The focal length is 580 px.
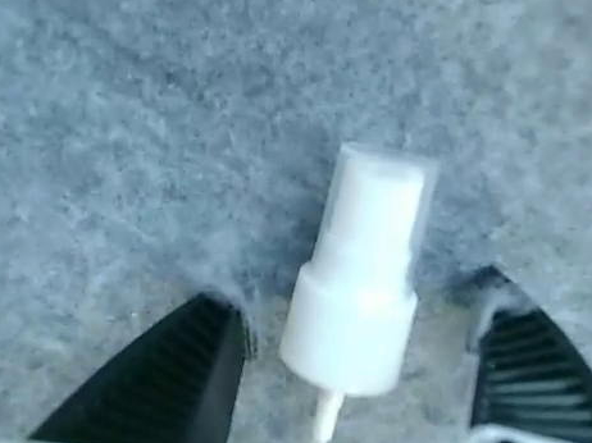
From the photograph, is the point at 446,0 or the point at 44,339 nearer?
the point at 446,0

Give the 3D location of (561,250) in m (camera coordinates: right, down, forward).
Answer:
(0.049, 0.005, 0.110)

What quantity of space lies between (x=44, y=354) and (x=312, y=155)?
0.232ft

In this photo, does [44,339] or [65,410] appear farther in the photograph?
[44,339]

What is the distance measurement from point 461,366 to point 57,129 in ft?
0.301

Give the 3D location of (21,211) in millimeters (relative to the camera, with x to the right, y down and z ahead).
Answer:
(-53, -2, 111)

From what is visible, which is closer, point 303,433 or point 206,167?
point 206,167

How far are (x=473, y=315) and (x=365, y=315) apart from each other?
0.023 meters

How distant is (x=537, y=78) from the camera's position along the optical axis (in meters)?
0.100

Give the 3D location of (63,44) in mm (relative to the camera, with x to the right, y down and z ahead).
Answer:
(-41, -31, 100)

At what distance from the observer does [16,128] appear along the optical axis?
0.345 feet

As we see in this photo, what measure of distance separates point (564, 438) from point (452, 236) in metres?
0.039

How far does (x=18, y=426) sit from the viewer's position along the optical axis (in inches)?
5.07

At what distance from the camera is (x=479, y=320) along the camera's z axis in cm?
10.9

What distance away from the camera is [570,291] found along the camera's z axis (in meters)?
0.114

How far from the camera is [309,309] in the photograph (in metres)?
0.107

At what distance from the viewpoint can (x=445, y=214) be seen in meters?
0.108

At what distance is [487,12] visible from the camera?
0.317 ft

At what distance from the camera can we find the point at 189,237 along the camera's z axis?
0.368 feet

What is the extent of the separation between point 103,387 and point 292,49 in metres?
0.065

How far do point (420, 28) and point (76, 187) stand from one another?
6.9 cm
